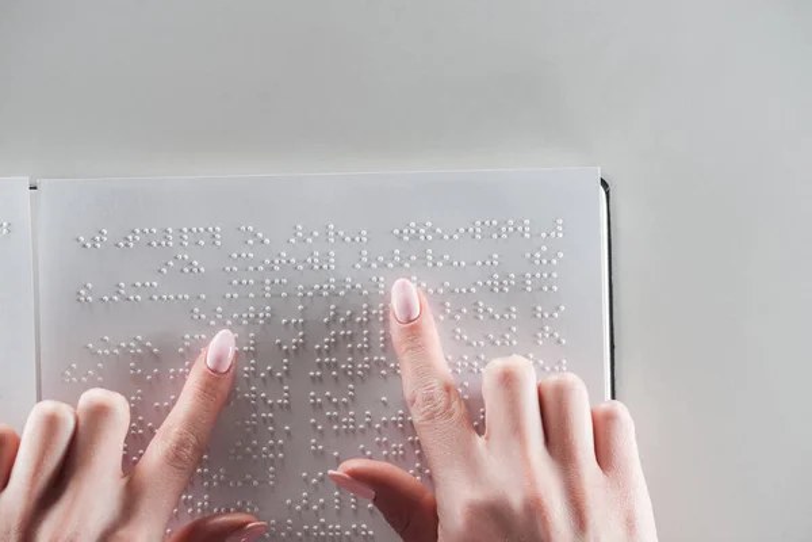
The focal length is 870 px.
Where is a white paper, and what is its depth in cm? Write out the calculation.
Position in the image: (329, 282)
Endpoints: (41, 335), (605, 282)
Apparent span = √((605 - 41)² + (335 - 282)²) = 566 px
True span ≈ 22.0 cm
Distance = focal length · true span / apparent span = 870 · 22.0 / 566 = 33.8 cm
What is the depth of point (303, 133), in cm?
34.0
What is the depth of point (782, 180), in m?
0.347
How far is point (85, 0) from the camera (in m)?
0.339
